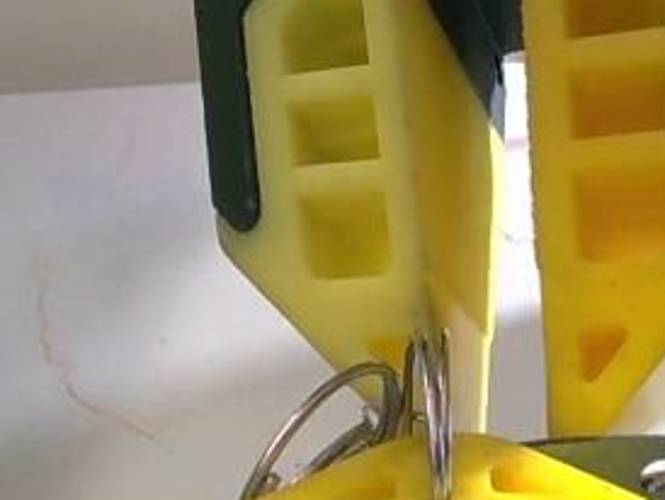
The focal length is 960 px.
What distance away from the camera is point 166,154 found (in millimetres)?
571

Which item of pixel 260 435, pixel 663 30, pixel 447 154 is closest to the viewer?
pixel 663 30

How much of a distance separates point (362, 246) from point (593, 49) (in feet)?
0.11

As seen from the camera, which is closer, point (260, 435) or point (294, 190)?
point (294, 190)

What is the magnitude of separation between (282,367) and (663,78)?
1.052 ft

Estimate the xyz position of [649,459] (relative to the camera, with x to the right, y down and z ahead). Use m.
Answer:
(0.033, 0.021, 0.098)

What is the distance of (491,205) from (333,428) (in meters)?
0.24

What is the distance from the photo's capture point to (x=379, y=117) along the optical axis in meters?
0.11

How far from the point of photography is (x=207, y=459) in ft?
1.21

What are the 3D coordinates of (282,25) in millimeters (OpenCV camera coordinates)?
(-6, -26, 109)

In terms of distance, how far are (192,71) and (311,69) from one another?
2.130ft

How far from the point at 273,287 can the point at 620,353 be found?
0.128ft

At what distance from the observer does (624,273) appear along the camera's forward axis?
0.10 metres

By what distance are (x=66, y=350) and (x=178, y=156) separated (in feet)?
0.54

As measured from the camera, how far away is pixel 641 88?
9.7cm

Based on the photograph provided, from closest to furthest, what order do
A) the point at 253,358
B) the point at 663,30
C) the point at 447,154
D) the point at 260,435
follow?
1. the point at 663,30
2. the point at 447,154
3. the point at 260,435
4. the point at 253,358

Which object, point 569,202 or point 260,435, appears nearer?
point 569,202

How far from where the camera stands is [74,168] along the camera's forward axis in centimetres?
57.2

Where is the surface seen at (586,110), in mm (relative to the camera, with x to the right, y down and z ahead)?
(27, -15, 99)

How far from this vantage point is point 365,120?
0.356ft

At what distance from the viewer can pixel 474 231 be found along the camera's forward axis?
0.423ft

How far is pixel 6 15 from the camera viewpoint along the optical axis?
74.5 cm

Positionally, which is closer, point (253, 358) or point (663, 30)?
point (663, 30)
